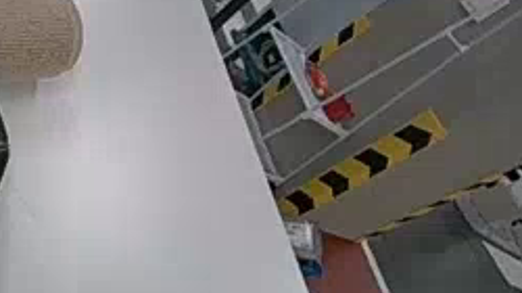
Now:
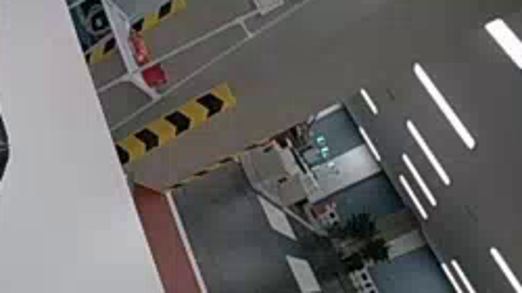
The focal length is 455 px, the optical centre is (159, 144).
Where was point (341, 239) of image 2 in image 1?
out of view
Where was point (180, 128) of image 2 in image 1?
[376, 168]
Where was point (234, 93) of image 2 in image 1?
[445, 122]
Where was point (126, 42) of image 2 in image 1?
[302, 76]
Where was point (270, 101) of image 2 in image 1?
[499, 128]
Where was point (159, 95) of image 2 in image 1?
[347, 131]
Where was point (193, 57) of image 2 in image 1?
[385, 84]
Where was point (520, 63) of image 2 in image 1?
out of view
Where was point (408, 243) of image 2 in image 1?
out of view
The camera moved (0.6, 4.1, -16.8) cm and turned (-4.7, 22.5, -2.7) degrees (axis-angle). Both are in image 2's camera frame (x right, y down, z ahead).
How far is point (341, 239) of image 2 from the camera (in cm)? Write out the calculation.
In image 1: out of view, so can't triangulate
Depth: about 1392.2 cm
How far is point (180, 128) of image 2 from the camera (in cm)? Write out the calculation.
In image 1: (376, 168)
Lens distortion: small
Without the rotation = (376, 168) rotated by (4.7, -22.5, 2.7) degrees = (182, 135)
Shift in y = 135 - 128 = 7 px, too small to triangulate
Depth: about 231.2 cm
